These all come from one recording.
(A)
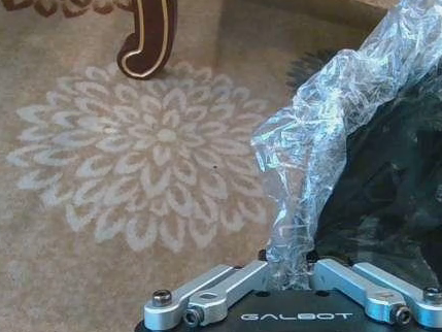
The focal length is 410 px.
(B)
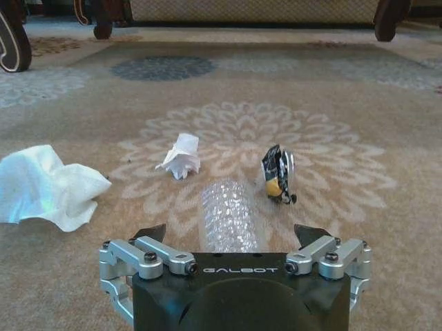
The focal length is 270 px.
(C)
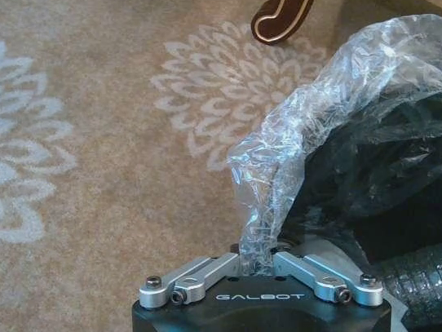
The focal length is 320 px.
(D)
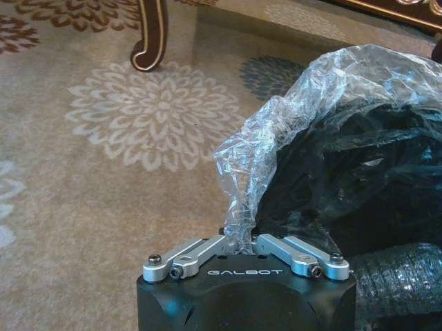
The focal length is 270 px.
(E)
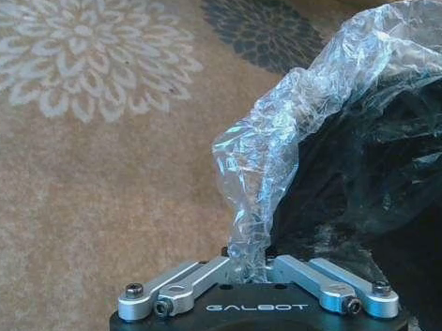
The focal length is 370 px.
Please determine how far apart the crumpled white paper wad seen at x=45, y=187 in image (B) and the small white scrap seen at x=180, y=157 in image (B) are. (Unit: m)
~0.167 metres

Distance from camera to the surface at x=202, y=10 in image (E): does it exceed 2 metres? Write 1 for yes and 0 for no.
0

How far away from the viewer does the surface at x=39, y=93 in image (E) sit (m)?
0.568 metres, roughly.

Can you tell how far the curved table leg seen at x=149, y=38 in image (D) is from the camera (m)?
About 0.734 metres.

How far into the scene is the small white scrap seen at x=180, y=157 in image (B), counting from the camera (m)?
The camera is 0.383 metres from the small white scrap seen at x=180, y=157 in image (B).

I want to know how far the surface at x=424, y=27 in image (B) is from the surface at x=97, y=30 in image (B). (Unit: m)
Roughly 2.140 metres.

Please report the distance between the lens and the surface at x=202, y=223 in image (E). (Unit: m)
The surface at x=202, y=223 in image (E) sits about 0.539 metres away.

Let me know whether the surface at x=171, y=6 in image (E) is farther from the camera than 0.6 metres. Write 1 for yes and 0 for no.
1

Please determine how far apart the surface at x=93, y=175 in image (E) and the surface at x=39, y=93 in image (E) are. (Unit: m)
The distance is about 0.167 metres.

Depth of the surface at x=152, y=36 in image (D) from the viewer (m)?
Maybe 0.731 metres.

